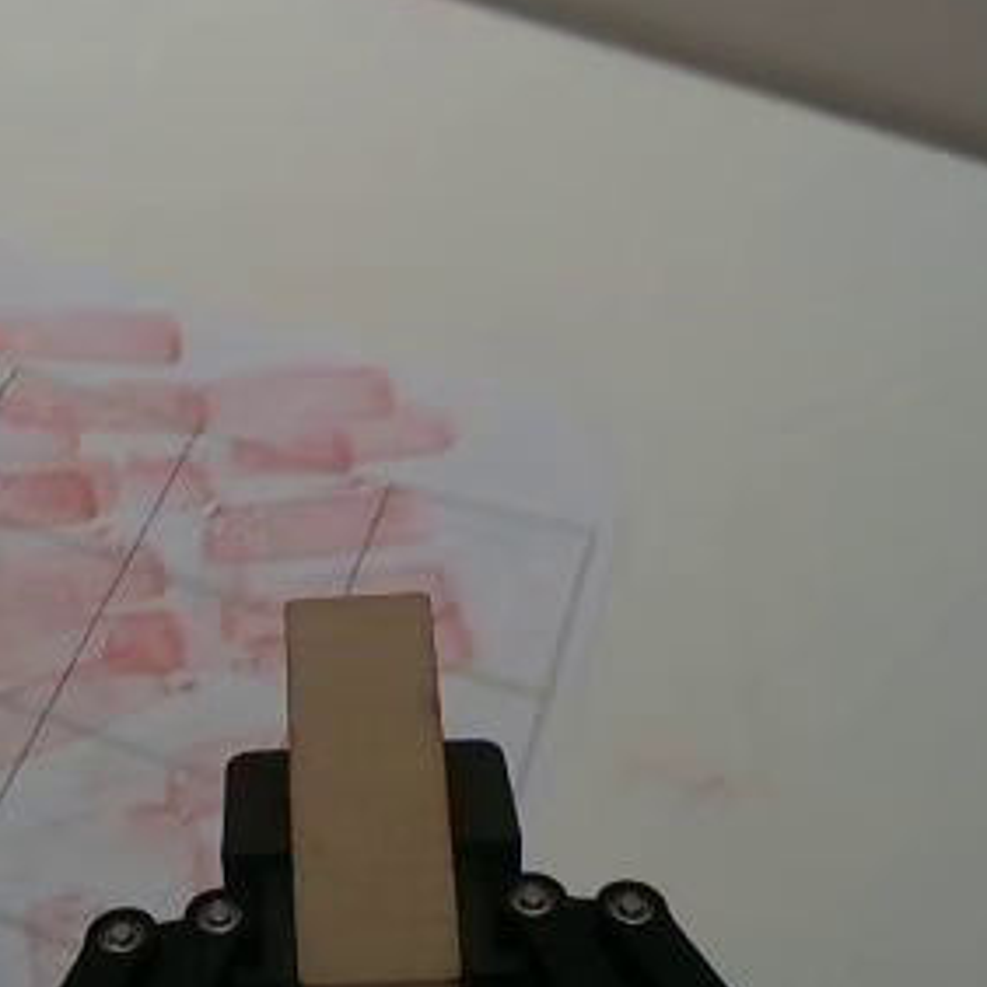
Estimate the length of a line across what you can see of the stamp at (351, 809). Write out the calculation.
Real size: about 1.8 cm
Edges: (288, 813), (449, 804)
Size in the image = sqrt((449 - 288)^2 + (813 - 804)^2) = 161 px
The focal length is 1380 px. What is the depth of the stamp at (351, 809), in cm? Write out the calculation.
Depth = focal length * real size / size in the image = 1380 * 1.8 / 161 = 15.4 cm
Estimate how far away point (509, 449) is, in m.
0.29
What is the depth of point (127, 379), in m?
0.29
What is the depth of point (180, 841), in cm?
23.8
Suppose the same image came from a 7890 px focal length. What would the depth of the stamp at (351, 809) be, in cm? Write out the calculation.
Depth = focal length * real size / size in the image = 7890 * 1.8 / 161 = 88.2 cm
